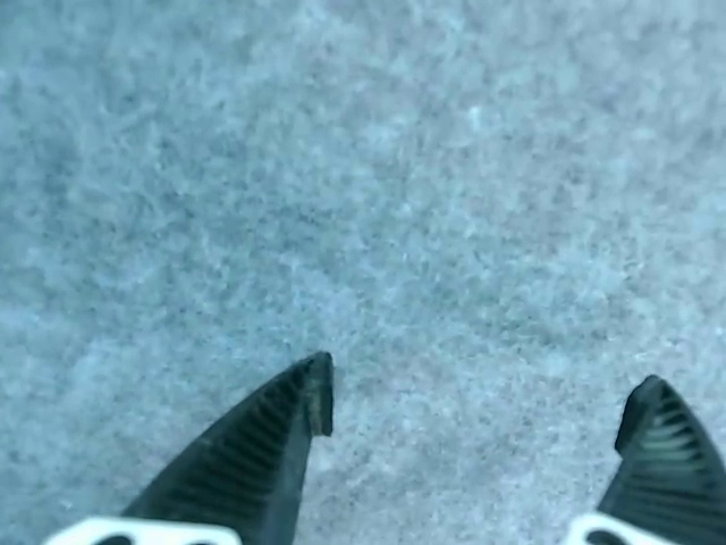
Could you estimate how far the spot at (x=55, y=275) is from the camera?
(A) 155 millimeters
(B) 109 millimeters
(B)
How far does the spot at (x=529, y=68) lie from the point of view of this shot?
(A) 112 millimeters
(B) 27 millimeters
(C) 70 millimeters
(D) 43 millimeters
(A)
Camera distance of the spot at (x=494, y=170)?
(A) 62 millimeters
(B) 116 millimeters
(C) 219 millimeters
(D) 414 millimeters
(B)
